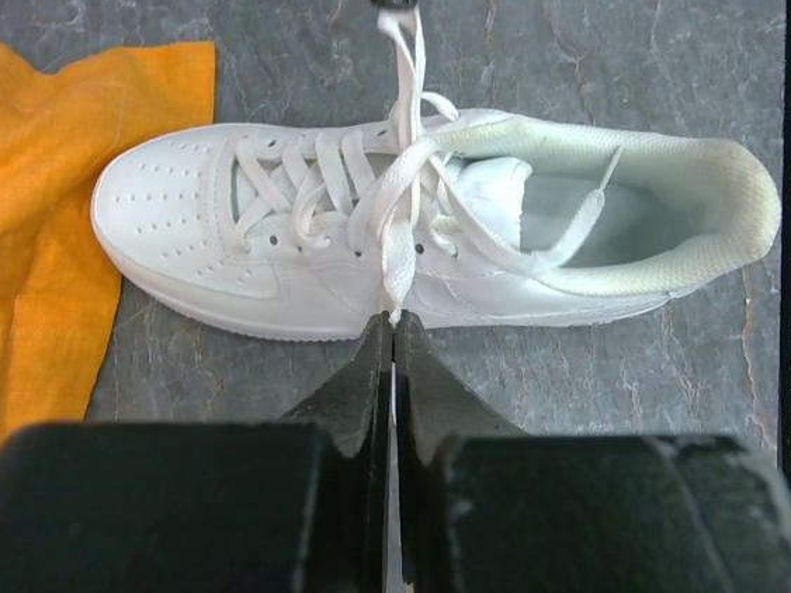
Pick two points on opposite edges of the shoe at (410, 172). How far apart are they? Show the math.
Physical size ≈ 26.3 cm
Opposite edges: (94, 191), (751, 153)
Apparent size = √((751 - 94)² + (191 - 153)²) = 658 px
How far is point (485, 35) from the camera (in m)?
0.309
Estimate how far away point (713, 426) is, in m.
0.280
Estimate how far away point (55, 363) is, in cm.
25.9
